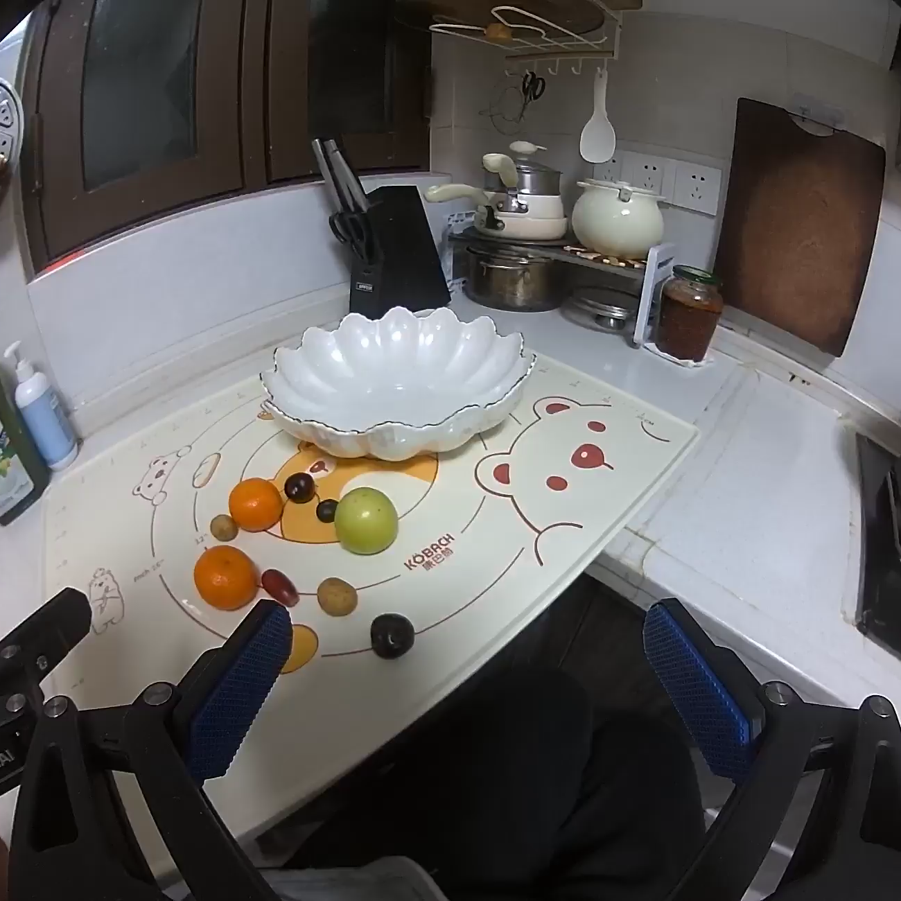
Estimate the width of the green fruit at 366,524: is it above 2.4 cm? yes
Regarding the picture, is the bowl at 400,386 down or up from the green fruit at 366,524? up
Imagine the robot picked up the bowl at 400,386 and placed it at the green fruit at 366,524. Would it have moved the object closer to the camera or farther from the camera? closer
